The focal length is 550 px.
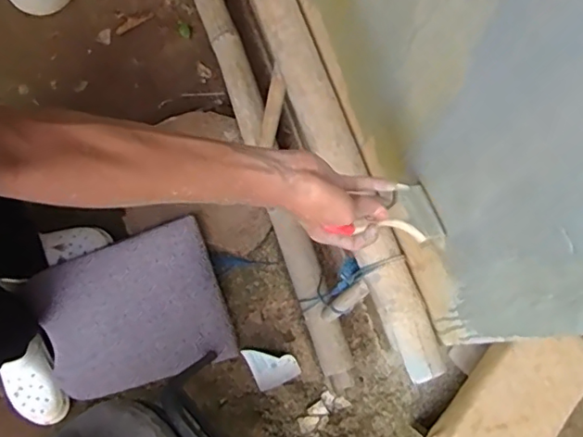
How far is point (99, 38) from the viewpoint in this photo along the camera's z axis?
4.555 feet

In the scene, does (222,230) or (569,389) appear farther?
(222,230)

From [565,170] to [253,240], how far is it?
0.88 metres

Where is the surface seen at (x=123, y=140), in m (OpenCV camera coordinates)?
(-0.139, -0.065, 0.458)

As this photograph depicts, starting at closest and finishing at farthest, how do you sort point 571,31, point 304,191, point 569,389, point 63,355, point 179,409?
point 571,31 < point 304,191 < point 179,409 < point 569,389 < point 63,355

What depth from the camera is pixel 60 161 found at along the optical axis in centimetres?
42.4

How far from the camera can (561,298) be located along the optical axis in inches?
17.78

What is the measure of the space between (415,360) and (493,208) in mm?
331

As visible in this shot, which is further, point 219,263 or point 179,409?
point 219,263

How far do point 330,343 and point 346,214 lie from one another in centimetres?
62.2

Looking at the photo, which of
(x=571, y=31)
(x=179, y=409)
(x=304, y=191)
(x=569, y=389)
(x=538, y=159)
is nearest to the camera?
(x=571, y=31)

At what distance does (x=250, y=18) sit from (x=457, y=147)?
3.301ft

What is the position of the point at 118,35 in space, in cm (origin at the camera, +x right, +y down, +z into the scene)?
(-43.5, -45.9, 139.2)

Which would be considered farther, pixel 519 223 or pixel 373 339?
pixel 373 339

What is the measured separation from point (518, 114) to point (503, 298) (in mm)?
210

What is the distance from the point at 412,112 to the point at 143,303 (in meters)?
0.76

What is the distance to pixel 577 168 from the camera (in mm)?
379

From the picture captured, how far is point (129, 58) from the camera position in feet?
4.53

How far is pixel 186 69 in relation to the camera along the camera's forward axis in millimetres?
1368

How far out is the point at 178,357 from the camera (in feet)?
3.89

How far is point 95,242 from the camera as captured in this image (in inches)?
48.17

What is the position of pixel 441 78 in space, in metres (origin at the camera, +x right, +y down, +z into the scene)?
(0.144, -0.134, 0.530)

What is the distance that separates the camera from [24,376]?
1.14m
